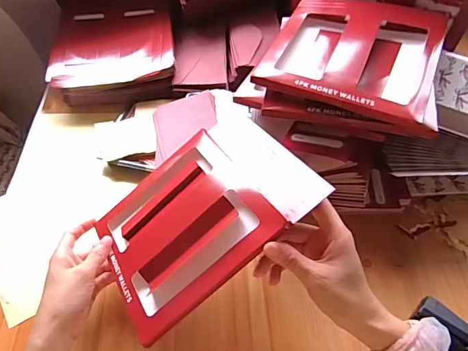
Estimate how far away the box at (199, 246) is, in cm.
43.8
